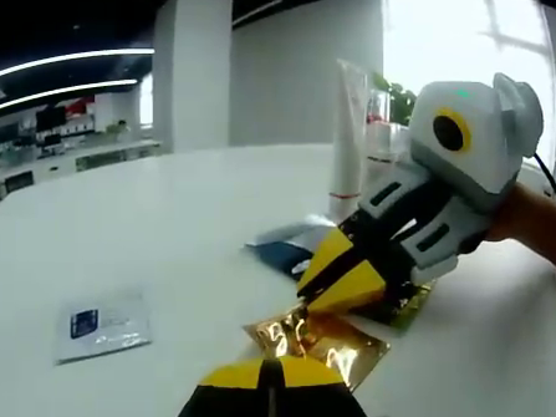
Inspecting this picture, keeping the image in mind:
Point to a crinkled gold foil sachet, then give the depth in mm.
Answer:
[319, 346], 126 mm

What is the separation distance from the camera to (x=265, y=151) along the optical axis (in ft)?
3.10

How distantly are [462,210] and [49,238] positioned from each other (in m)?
0.40

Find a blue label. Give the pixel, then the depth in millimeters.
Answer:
[81, 324], 118 millimeters

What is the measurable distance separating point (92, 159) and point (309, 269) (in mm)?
2634

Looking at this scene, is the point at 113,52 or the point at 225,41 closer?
the point at 225,41

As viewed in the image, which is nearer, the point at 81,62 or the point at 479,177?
the point at 479,177

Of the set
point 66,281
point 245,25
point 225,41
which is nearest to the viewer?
point 66,281

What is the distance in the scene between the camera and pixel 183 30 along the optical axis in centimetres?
217.6

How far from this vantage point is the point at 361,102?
27.1cm

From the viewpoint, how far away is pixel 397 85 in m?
0.99

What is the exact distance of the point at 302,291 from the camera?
0.514 ft

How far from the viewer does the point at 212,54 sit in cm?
248.4

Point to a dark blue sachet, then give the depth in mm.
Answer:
(284, 252), 218 mm

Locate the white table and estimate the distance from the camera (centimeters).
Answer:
(167, 234), 25.0 centimeters

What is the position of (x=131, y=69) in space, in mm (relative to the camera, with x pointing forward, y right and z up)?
(4118, -2833, 2863)

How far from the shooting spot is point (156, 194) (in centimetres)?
39.0

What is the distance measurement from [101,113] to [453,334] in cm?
577.0

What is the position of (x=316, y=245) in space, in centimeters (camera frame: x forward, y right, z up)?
(23.1, 3.4, -3.3)

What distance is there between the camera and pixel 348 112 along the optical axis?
0.26 metres

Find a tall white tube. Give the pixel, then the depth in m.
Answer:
(353, 133), 0.269 m

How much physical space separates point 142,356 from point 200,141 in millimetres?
2843
